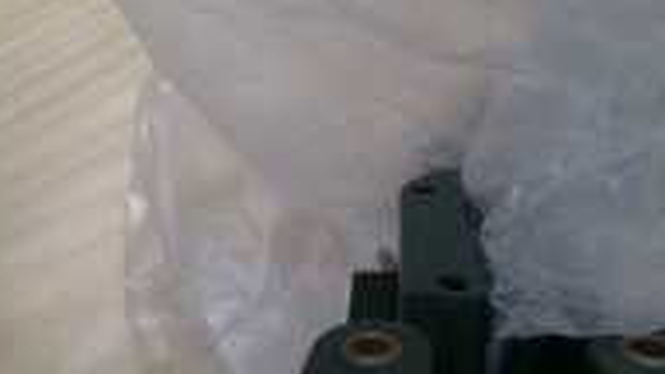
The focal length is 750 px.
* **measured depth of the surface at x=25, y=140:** 20.6 centimeters
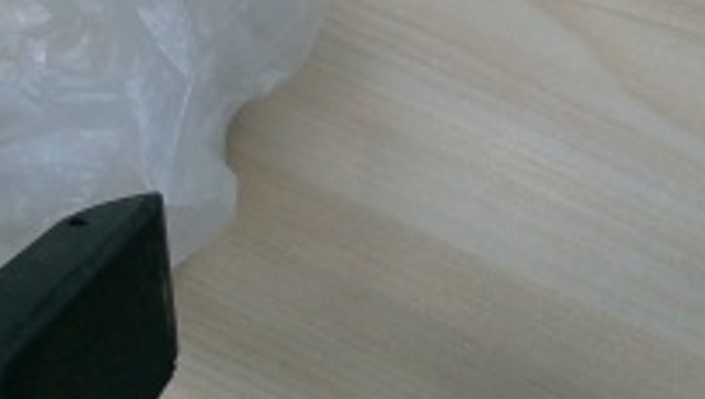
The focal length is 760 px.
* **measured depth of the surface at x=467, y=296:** 16.8 centimeters
